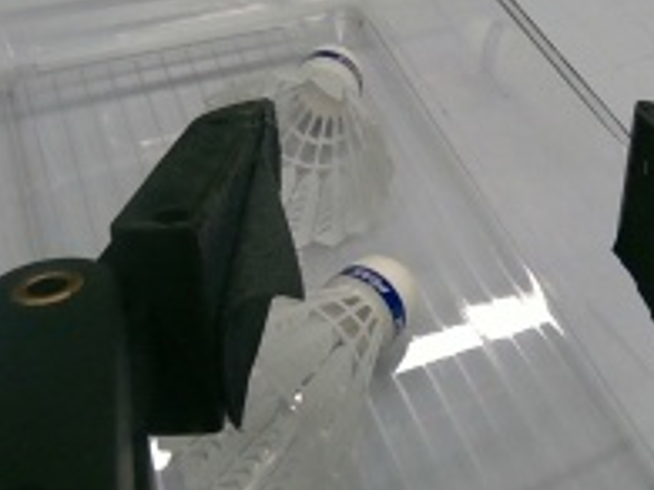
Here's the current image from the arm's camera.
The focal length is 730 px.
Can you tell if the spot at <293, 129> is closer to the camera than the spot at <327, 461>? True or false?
False
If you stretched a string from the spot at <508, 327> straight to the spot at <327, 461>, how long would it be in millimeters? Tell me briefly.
Around 78 millimetres.
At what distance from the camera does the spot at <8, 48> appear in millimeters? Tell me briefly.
I'd estimate 306 millimetres.
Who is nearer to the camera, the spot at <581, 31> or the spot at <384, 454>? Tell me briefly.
Pretty sure it's the spot at <384, 454>.
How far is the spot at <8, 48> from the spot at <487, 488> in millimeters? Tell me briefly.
approx 250 millimetres
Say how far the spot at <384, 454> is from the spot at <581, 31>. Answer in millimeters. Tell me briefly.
Roughly 224 millimetres.
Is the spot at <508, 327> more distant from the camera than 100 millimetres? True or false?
True
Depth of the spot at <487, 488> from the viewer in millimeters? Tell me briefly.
Depth: 205 millimetres.
